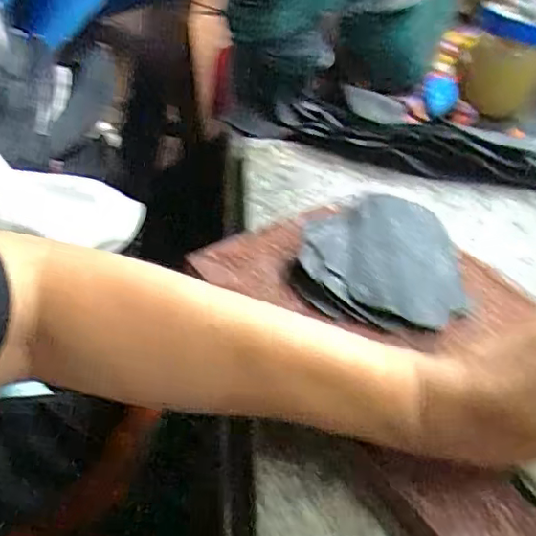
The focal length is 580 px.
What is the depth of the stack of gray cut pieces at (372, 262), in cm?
39.8
